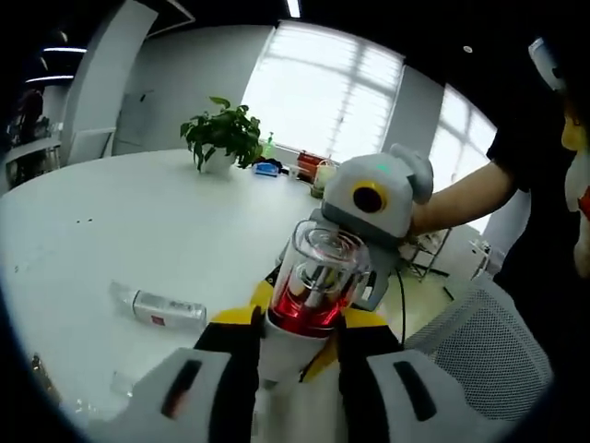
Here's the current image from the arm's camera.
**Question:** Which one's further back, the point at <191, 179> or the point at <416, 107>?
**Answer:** point at <416, 107>

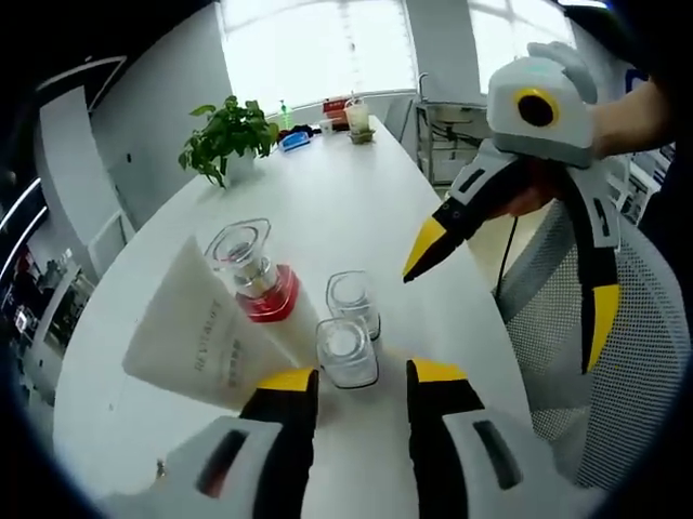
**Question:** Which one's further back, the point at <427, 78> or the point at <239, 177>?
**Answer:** point at <427, 78>

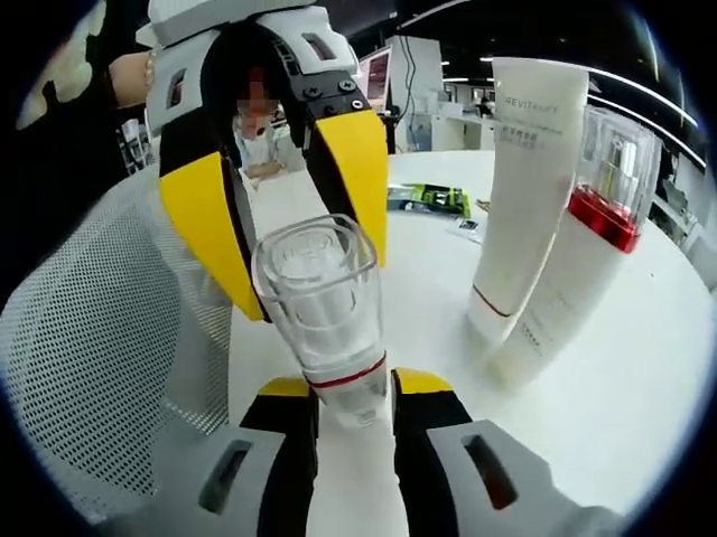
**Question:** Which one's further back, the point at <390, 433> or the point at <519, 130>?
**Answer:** point at <390, 433>

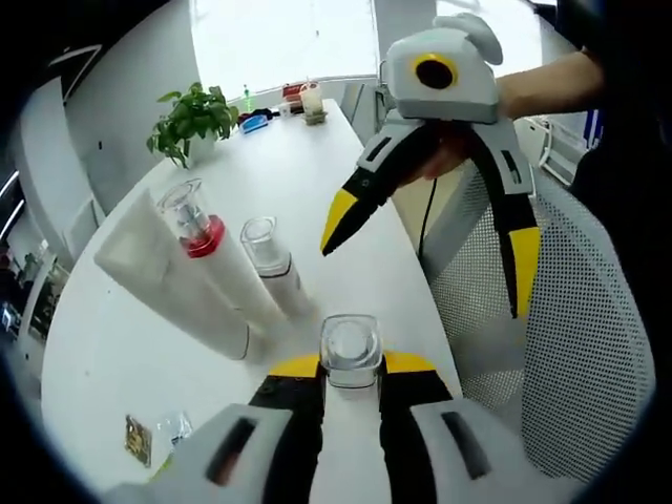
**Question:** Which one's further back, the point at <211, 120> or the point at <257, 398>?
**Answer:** point at <211, 120>

